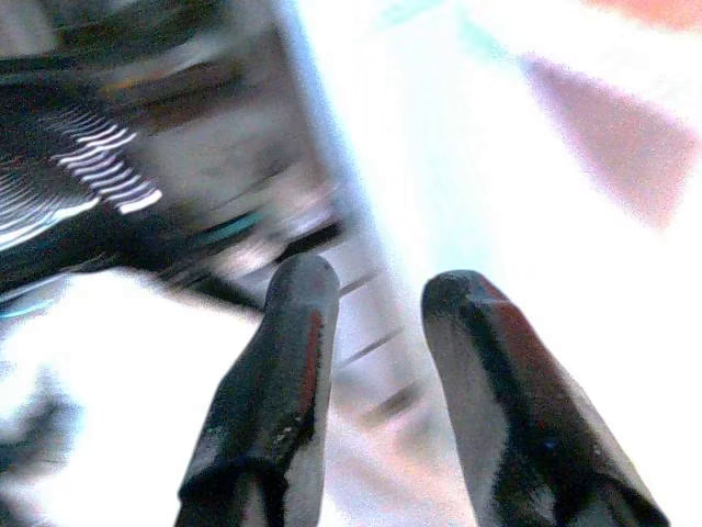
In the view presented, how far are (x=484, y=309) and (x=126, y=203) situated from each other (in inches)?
25.42

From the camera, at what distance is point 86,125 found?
22.86 inches

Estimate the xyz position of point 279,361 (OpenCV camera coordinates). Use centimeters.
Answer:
(-1.0, 1.5, 6.4)

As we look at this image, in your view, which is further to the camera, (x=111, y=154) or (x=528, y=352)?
(x=111, y=154)

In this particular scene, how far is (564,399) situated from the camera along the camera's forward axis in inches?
2.43

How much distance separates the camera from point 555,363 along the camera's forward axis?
6.7 centimetres

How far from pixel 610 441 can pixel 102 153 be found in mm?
667

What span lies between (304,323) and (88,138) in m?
0.634

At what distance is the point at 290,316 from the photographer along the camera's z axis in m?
0.073

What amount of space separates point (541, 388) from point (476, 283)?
3.0 cm

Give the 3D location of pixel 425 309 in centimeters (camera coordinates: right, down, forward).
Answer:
(1.8, 1.2, 10.7)

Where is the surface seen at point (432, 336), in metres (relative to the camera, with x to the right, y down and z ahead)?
(0.019, 0.018, 0.104)

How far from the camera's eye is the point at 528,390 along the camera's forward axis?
0.062 metres

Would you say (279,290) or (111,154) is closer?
(279,290)

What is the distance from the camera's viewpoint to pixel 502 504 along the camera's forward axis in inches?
2.55

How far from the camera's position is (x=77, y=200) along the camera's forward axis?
23.17 inches

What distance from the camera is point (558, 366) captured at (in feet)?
0.219

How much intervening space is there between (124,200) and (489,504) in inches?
25.84

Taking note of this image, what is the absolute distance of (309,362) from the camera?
0.215 feet
